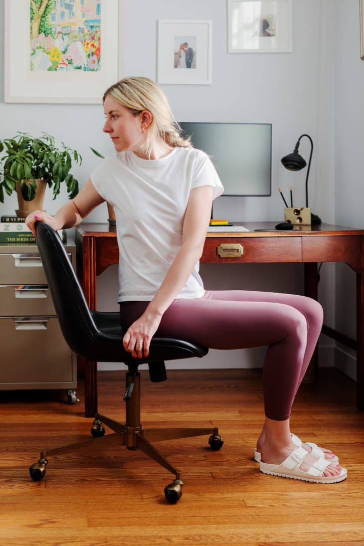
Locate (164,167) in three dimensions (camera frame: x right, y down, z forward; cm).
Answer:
(-5, -30, 172)

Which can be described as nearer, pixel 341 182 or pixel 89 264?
pixel 89 264

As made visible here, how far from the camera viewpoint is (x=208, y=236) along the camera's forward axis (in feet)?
7.52

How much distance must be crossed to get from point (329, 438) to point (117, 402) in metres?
0.88

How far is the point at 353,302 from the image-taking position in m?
2.83

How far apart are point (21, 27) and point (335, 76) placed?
4.96 feet

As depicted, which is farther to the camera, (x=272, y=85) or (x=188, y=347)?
(x=272, y=85)

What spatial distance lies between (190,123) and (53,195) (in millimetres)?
733

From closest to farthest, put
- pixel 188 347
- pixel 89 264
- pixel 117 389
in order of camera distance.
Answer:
pixel 188 347 < pixel 89 264 < pixel 117 389

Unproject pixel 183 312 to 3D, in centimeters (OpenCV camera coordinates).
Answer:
(0, 11, 168)

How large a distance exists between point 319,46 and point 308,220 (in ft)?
3.03

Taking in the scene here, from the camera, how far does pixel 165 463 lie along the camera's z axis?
1.70 meters

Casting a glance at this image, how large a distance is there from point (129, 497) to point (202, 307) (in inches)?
21.8

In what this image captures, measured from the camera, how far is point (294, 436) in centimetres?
185

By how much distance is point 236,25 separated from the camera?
2898mm

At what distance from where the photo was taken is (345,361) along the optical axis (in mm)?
2969

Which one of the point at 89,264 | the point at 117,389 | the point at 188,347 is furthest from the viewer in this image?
the point at 117,389

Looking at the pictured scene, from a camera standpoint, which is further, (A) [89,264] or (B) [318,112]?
(B) [318,112]

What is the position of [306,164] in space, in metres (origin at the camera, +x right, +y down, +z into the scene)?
(0.59, -0.51, 2.85)

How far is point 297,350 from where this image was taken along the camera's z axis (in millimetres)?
1698

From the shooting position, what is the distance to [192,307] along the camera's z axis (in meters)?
1.69

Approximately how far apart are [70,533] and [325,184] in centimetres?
213

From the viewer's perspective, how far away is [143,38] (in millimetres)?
2869
